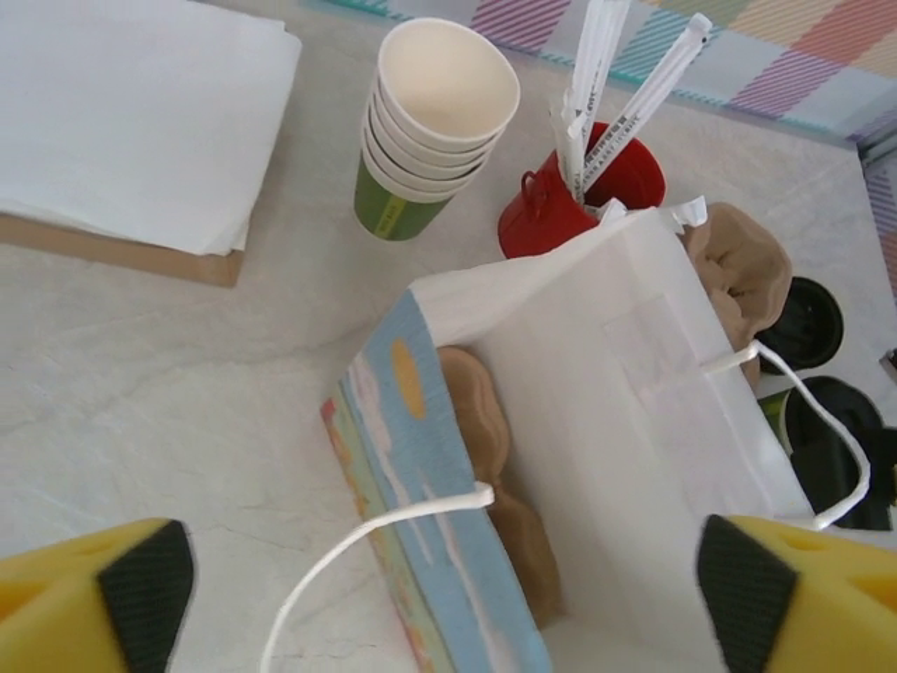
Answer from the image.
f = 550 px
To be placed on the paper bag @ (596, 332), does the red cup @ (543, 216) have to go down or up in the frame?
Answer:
down
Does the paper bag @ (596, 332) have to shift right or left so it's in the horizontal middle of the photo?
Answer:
left
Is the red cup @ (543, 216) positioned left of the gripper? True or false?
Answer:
false
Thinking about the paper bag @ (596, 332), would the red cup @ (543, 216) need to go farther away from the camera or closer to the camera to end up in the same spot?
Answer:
closer
